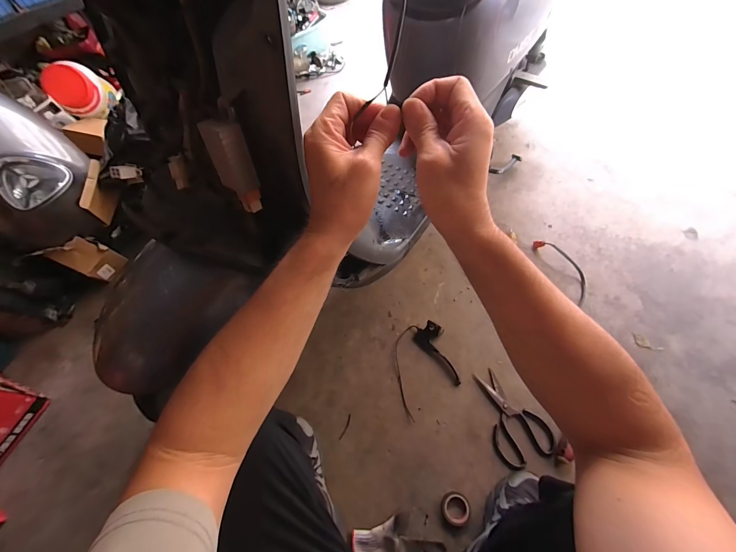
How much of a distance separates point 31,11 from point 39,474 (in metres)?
1.852

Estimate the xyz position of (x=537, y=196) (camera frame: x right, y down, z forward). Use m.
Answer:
(0.606, -0.285, 1.112)

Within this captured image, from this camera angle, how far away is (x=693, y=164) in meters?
1.145

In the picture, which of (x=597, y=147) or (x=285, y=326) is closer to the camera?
(x=285, y=326)

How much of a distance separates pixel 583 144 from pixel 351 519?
144.9 cm

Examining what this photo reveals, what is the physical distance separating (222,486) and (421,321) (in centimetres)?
69.4

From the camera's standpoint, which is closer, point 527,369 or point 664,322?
point 527,369

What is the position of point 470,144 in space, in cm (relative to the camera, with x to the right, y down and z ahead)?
(7.8, -10.0, 23.7)

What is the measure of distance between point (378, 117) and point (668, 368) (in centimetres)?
101.5

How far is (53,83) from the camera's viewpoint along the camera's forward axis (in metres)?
1.110

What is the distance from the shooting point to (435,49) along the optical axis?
0.723 m

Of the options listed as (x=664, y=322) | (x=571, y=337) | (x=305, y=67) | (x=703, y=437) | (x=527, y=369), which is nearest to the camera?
(x=571, y=337)

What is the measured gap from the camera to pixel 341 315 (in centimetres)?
93.2

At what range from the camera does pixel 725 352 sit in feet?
2.731

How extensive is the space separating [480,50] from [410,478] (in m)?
0.985

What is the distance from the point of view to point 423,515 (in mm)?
684

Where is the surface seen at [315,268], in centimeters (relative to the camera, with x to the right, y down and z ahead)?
(-4.6, -0.6, 27.0)

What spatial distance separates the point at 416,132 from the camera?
259 mm

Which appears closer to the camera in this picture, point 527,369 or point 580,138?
point 527,369

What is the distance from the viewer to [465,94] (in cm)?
24.0

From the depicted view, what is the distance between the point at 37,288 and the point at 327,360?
94.3 centimetres

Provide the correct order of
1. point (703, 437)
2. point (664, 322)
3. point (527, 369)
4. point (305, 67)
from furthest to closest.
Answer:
point (305, 67)
point (664, 322)
point (703, 437)
point (527, 369)

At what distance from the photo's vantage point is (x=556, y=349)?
0.264 m
